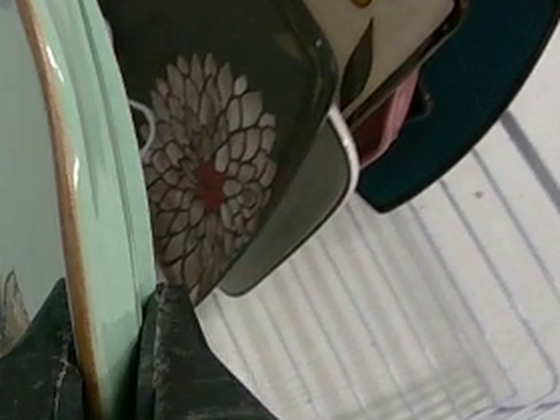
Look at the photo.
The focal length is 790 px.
Operator: Now determine: the spot at pixel x=317, y=97 or the spot at pixel x=193, y=173, which is farther from the camera? Reply in plain English.
Robot: That would be the spot at pixel x=193, y=173.
Operator: I'd like the distance from the camera to the spot at pixel x=367, y=85. Reply in plain English.
Robot: I'd say 38.5 cm.
Operator: the camera and the spot at pixel x=161, y=91 more than 20 cm apart? (Y/N)
Robot: Y.
Operator: Find the distance between the spot at pixel x=243, y=153 and the spot at pixel x=67, y=189. Reply in plain English.
Robot: It comes to 27.8 cm.
Operator: Based on this photo, what's the distance between the spot at pixel x=161, y=91 and the spot at pixel x=305, y=89? Reply in plain English.
Robot: Roughly 12.2 cm.
Operator: The spot at pixel x=243, y=153 is further than the spot at pixel x=305, y=89 by how much? Reply in plain English.
Robot: About 5.2 cm.
Operator: What's the distance to the spot at pixel x=67, y=189 from the camera position? Reply in plain English.
Robot: It's 10.3 cm away.
